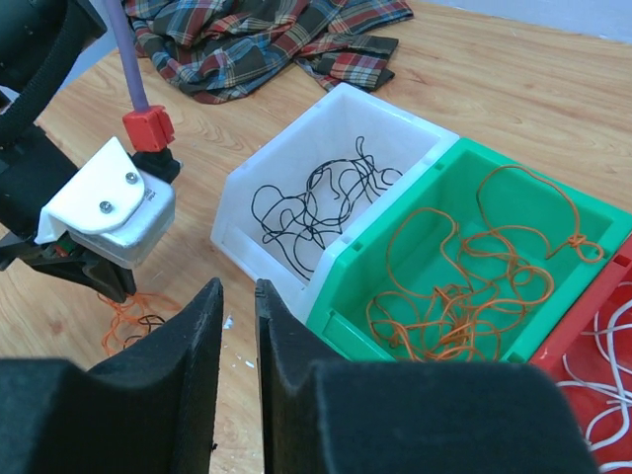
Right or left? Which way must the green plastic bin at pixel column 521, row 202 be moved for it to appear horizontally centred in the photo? left
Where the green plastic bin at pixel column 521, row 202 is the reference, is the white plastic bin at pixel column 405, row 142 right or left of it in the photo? left
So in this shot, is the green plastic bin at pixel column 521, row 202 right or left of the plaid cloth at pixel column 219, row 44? right
